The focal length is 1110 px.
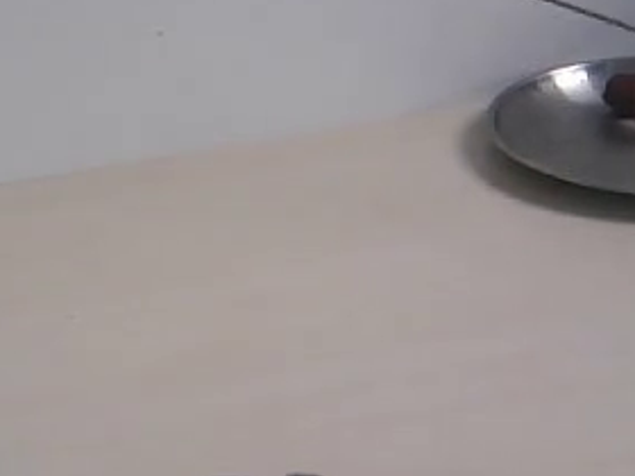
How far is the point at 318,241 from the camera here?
1.930 ft

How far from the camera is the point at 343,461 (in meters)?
0.432

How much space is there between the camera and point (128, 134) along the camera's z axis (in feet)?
2.203

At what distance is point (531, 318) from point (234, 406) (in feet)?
0.465

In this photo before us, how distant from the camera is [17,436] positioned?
45.5 centimetres

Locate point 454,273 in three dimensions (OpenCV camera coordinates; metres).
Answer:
(0.066, 0.017, 0.547)

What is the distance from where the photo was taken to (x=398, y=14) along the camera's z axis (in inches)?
26.25

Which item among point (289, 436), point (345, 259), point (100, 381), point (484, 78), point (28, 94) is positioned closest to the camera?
point (289, 436)

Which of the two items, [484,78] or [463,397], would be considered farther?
[484,78]

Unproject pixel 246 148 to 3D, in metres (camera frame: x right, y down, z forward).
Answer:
(-0.045, -0.056, 0.699)

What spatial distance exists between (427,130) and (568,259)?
17.5 cm

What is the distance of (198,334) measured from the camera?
1.692 ft

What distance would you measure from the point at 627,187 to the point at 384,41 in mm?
179

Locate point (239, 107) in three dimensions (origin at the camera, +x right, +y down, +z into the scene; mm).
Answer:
(-48, -79, 677)

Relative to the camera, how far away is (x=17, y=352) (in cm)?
51.2

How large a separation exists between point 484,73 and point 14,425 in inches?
14.85

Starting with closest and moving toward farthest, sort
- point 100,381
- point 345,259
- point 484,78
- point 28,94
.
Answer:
1. point 100,381
2. point 345,259
3. point 28,94
4. point 484,78

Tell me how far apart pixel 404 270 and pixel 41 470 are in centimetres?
20.6

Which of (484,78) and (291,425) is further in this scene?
(484,78)

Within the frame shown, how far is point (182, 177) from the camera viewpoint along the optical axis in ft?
2.192

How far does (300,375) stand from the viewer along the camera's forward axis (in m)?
0.484

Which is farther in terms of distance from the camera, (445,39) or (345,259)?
(445,39)
